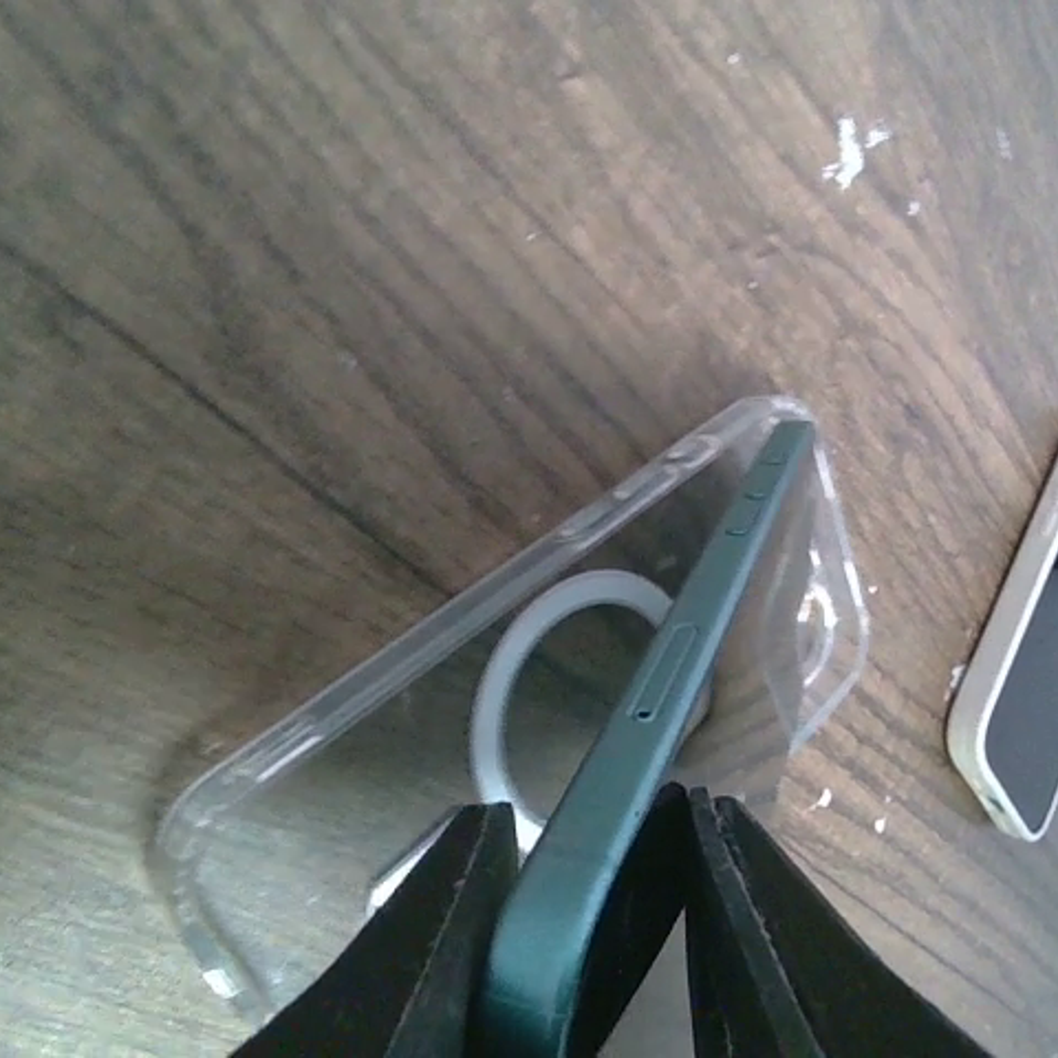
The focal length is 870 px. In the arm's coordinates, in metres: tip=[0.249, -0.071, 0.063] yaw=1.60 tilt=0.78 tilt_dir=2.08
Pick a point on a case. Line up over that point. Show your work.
Case: at (285, 843)
Going straight down, the gripper lands at: (600, 851)
Gap right in the picture ≈ -0.013 m
Gap up in the picture ≈ -0.016 m
Picture right, in the arm's axes = (cos(yaw), sin(yaw)) = (cos(1.60), sin(1.60)) = (-0.029, 1.000)
Picture up, in the arm's axes = (-sin(yaw), cos(yaw)) = (-1.000, -0.029)
Move = gap right · picture right + gap up · picture up = -0.013 · (-0.029, 1.000) + (-0.016) · (-1.000, -0.029) = (0.016, -0.013) m
Target = tip + move = (0.249, -0.071) + (0.016, -0.013) = (0.265, -0.084) m
Length of the move = √(0.016² + (-0.013)²) = 0.021 m
Lined up already (within 0.02 m)? 0.021 ≥ 0.02, so no
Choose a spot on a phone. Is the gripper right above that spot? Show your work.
Phone: at (1039, 662)
Going straight down, the gripper lands at: (600, 851)
Gap right in the picture ≈ 0.234 m
Gap up in the picture ≈ -0.029 m, after correcting for the viewing angle (in raw pixels, the point is above the landing spot)
Picture right, in the arm's axes = (cos(yaw), sin(yaw)) = (cos(1.60), sin(1.60)) = (-0.029, 1.000)
Picture up, in the arm's axes = (-sin(yaw), cos(yaw)) = (-1.000, -0.029)
Move = gap right · picture right + gap up · picture up = 0.234 · (-0.029, 1.000) + (-0.029) · (-1.000, -0.029) = (0.022, 0.235) m
Target = tip + move = (0.249, -0.071) + (0.022, 0.235) = (0.271, 0.164) m
Length of the move = √(0.022² + 0.235²) = 0.236 m
Lined up (within 0.02 m)? 0.236 ≥ 0.02, so no
